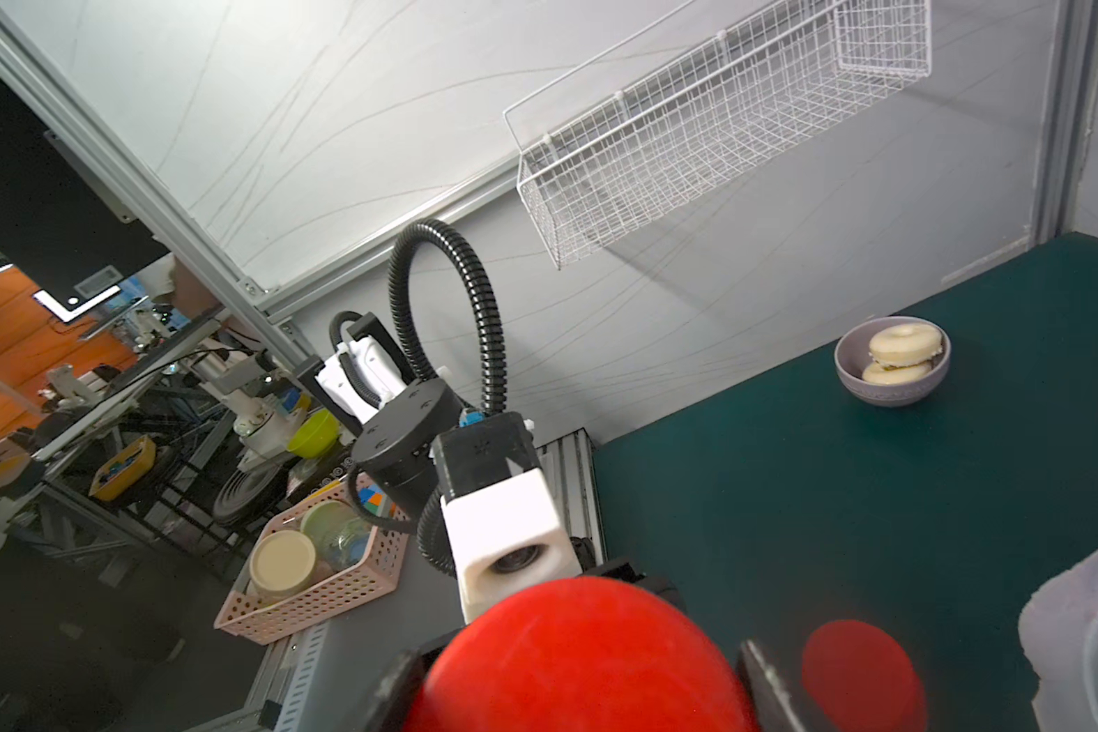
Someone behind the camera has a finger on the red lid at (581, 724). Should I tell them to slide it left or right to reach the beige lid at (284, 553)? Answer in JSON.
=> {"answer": "left"}
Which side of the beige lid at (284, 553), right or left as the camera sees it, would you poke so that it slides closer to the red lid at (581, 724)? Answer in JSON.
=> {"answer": "left"}
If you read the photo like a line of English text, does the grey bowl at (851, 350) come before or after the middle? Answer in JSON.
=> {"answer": "after"}
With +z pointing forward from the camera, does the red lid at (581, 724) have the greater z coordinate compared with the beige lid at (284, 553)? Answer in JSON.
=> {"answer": "no"}
